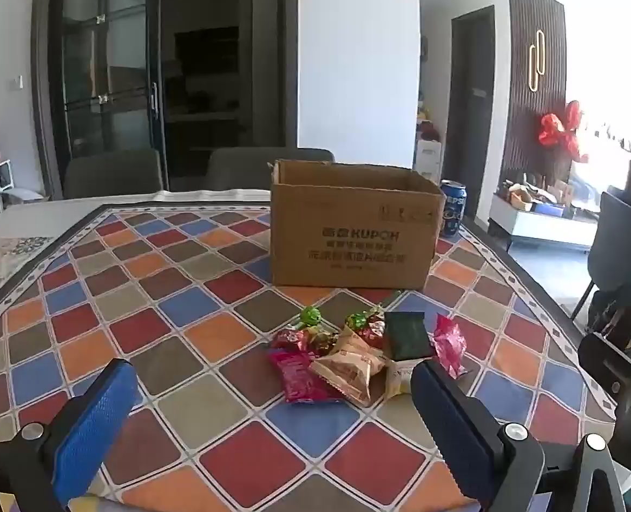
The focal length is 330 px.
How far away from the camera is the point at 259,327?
38.8 centimetres

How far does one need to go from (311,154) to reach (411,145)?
88.1cm

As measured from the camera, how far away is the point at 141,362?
1.031ft

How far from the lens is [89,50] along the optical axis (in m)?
1.288

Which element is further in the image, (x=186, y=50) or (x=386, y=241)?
(x=186, y=50)

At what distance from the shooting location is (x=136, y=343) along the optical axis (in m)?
0.339

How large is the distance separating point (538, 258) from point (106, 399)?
298.5 centimetres

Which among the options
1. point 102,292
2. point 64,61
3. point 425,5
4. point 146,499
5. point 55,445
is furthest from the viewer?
point 425,5

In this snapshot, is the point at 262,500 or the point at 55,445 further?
the point at 262,500

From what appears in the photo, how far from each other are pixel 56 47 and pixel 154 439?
216.5cm

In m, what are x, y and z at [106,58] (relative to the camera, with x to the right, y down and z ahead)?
(-1.108, -1.126, 1.334)

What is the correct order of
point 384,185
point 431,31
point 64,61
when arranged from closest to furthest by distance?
point 384,185, point 64,61, point 431,31

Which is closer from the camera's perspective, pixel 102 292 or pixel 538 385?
pixel 538 385

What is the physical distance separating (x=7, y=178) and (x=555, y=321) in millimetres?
2562

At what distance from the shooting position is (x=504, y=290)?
0.494m

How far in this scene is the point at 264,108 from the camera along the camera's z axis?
5.347ft

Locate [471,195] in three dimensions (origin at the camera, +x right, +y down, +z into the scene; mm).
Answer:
(1581, -608, 3055)

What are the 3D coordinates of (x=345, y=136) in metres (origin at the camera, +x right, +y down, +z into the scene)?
(0.156, -0.579, 1.546)

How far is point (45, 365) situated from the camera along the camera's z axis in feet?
0.915

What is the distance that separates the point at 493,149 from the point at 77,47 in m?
3.129

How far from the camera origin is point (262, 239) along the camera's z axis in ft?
1.995

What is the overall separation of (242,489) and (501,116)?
116.50 inches

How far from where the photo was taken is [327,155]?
3.023 feet
